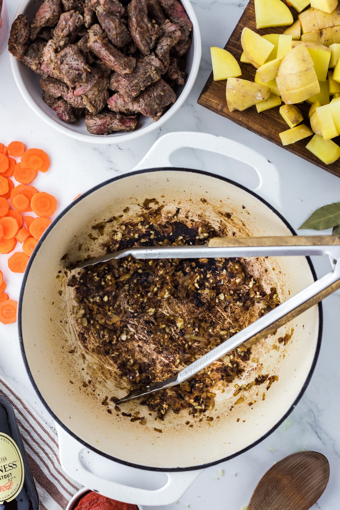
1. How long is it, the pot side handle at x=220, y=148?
113 mm.
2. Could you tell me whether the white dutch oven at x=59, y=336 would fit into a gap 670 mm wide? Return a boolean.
true
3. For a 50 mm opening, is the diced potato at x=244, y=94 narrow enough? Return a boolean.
true
